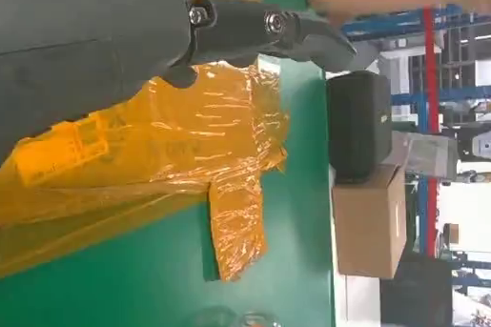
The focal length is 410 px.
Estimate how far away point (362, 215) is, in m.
0.861
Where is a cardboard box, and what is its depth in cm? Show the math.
Location: (370, 202)
Endpoints: (368, 181), (371, 277)
Span in pixels = √((371 - 368)² + (277 - 181)²) = 96 px
Actual span ≈ 21.0 cm
Depth = focal length × actual span / span in pixels = 410 × 21.0 / 96 = 89.7 cm
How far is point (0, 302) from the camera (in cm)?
24.8
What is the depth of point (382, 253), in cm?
86.2
